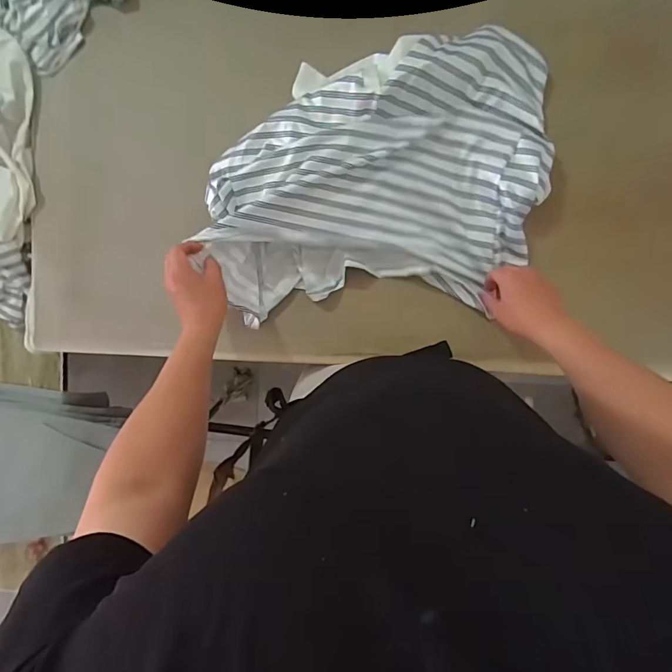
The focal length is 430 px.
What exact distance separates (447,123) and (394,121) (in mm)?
79

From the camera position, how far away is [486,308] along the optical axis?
0.66m

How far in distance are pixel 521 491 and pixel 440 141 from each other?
52.2 centimetres

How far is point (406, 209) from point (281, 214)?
0.19 metres

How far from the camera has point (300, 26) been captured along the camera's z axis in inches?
32.44

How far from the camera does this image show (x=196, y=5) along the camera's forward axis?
0.74m

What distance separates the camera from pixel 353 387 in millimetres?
427

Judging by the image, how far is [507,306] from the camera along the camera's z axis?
0.60 meters

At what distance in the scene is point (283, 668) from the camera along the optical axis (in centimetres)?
16.2

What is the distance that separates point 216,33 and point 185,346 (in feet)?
2.00

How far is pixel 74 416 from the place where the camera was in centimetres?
88.5

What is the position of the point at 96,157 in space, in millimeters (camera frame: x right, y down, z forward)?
(-437, -326, 784)

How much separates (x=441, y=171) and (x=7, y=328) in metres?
0.87

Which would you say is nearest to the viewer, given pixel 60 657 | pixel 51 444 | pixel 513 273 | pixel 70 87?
pixel 60 657

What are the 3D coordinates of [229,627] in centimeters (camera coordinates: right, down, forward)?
(-4.3, 11.9, 17.5)

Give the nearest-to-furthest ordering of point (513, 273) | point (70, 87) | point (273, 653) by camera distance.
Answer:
point (273, 653) → point (513, 273) → point (70, 87)

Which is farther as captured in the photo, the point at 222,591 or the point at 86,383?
the point at 86,383

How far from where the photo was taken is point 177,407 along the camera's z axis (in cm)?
48.9

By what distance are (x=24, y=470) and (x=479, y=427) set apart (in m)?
0.85

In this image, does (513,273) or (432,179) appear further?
(432,179)

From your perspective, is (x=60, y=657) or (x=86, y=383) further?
(x=86, y=383)

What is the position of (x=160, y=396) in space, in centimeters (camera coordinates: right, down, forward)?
(-19.9, 6.9, 48.7)

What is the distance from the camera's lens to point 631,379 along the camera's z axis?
447mm
